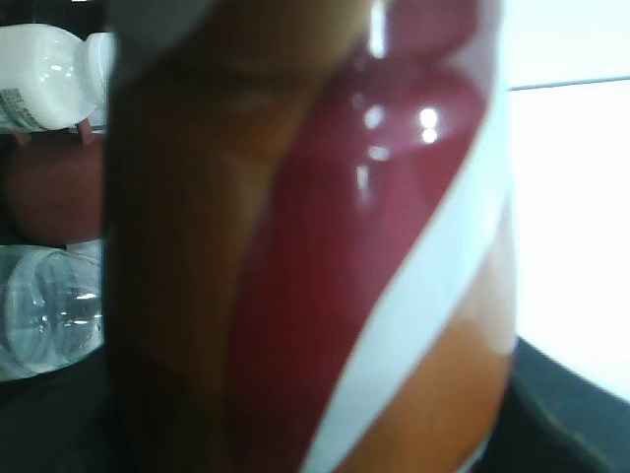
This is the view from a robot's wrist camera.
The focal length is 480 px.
The image puts point 608,15 at a depth of 43.1 cm.
Comparing point 44,350 with point 22,215, the nearer to the camera is point 44,350.
Between point 578,201 and point 48,298, the one lying at greater depth is point 578,201.
The depth of point 573,183 exceeds that of point 82,151 by 9.4 cm.
